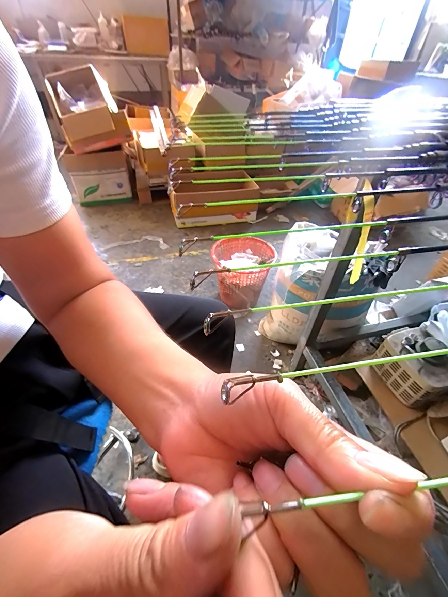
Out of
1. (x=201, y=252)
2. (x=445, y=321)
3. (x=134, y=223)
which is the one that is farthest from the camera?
(x=134, y=223)

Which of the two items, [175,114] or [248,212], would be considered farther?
[175,114]

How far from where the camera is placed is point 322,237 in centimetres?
93.1

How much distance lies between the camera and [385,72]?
180.1cm

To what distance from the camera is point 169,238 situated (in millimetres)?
1609

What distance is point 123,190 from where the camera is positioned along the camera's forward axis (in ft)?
6.023

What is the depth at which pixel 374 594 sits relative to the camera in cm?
58.9

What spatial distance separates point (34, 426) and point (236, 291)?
0.908 metres

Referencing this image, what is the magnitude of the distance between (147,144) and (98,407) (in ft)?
5.937

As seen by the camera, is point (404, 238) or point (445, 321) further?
point (404, 238)

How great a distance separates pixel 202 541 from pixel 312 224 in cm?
103.1

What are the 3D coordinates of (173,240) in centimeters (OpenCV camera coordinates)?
(-30.7, -35.0, 158.7)

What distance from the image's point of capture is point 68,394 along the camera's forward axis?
0.339 metres

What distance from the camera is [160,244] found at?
5.107 ft

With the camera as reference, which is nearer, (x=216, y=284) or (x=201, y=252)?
(x=216, y=284)

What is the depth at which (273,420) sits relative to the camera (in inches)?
4.58

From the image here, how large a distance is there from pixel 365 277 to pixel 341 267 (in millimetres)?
95

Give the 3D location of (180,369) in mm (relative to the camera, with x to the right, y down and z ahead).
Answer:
(-29, 47, 173)

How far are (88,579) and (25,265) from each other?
23.0 cm

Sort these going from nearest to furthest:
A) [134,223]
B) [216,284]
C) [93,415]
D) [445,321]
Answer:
[93,415], [445,321], [216,284], [134,223]

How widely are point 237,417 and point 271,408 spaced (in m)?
0.016

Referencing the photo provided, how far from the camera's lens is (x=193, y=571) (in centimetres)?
7.0

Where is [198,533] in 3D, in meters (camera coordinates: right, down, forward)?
(-0.007, 0.066, 0.073)
